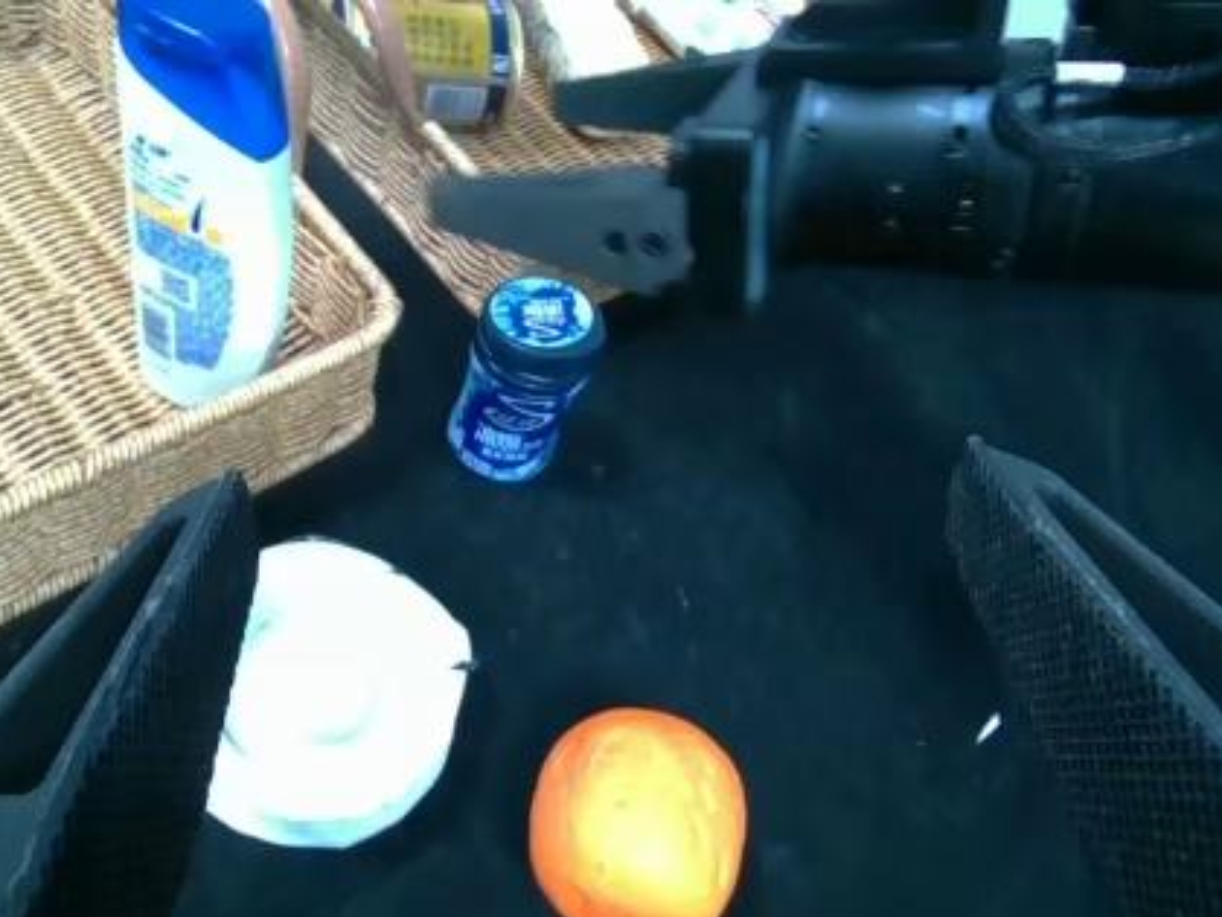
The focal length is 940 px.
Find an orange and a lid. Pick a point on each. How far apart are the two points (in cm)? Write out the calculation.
Orange: at (638, 802), depth ≈ 28.8 cm
Lid: at (199, 42), depth ≈ 27.1 cm
Difference in the image plane ≈ 25.9 cm
Depth difference = 28.8 - 27.1 = 1.7 cm
Distance = √(difference in the image plane² + depth difference²) = √(25.9² + 1.7²) = 26.0 cm
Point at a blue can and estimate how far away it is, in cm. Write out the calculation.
Position in the image: (539, 336)
Edges: (470, 355), (572, 399)
Apparent size = √((572 - 470)² + (399 - 355)²) = 111 px
True size ≈ 4.4 cm
Distance = focal length · true size / apparent size = 940 · 4.4 / 111 = 37.3 cm
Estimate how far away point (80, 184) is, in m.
0.43
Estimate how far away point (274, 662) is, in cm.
33.3
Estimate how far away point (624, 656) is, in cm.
38.9
